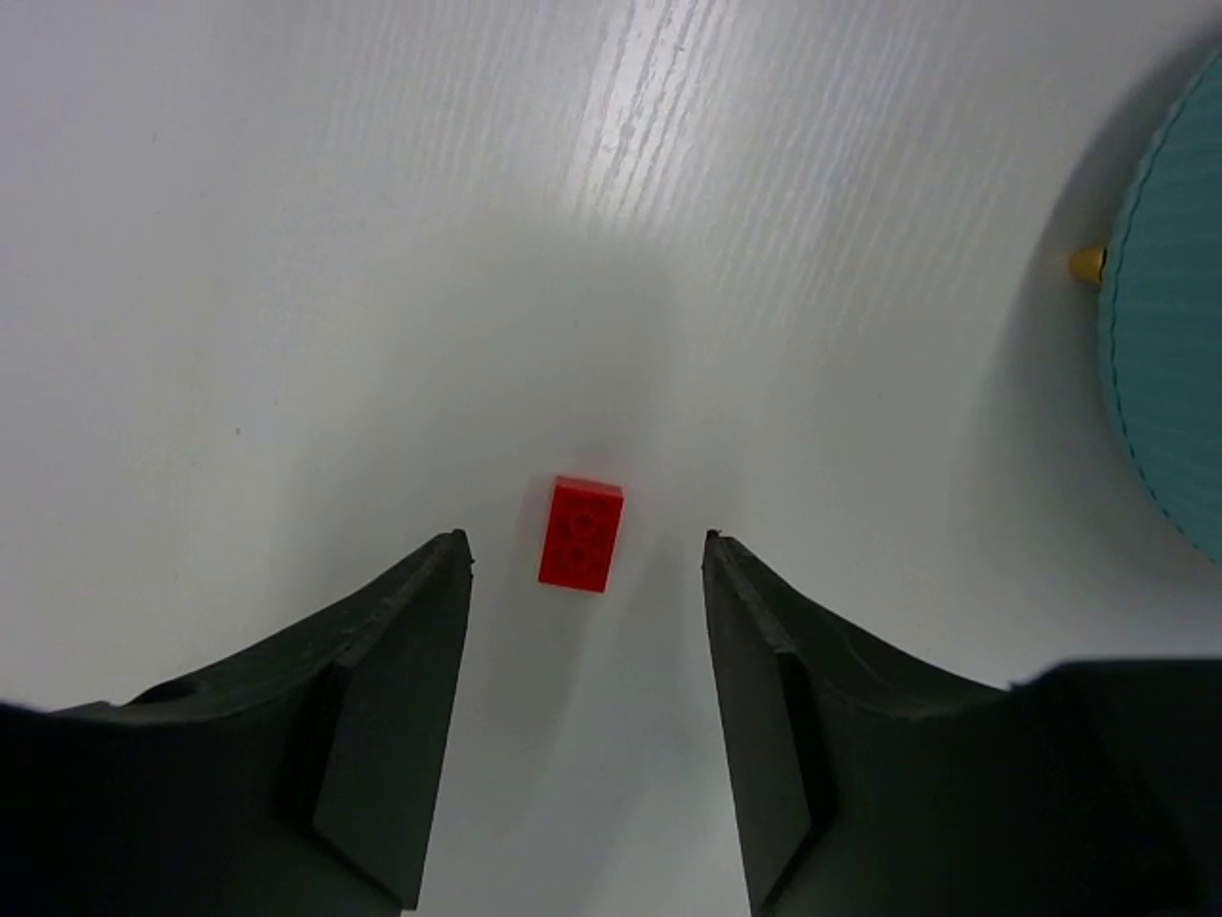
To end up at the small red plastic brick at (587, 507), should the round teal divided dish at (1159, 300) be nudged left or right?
Left

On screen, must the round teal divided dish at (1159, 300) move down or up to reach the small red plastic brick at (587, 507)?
Down

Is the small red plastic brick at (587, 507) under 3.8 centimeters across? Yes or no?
Yes

